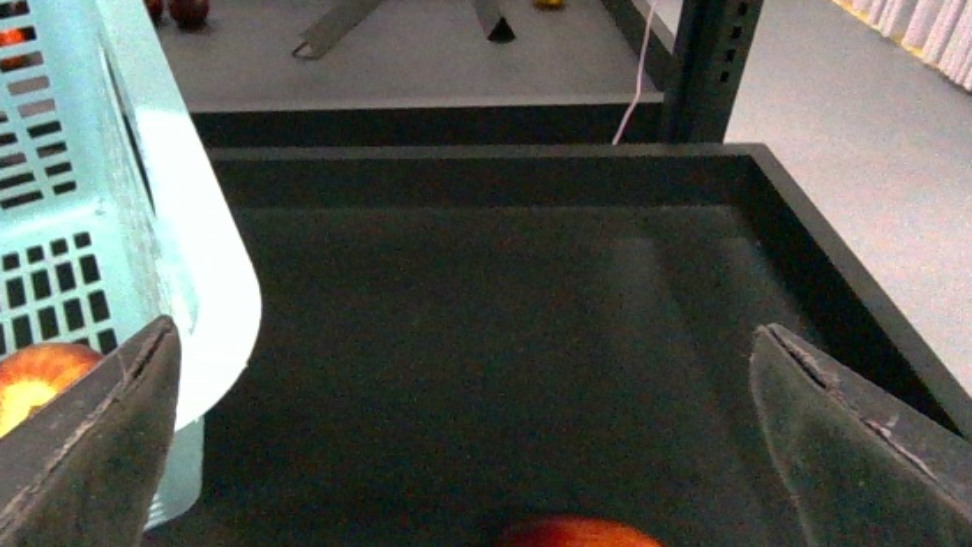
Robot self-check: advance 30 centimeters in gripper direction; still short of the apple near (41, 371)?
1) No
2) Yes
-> 1
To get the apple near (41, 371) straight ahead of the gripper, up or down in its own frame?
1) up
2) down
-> 2
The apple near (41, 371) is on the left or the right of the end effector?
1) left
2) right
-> 1
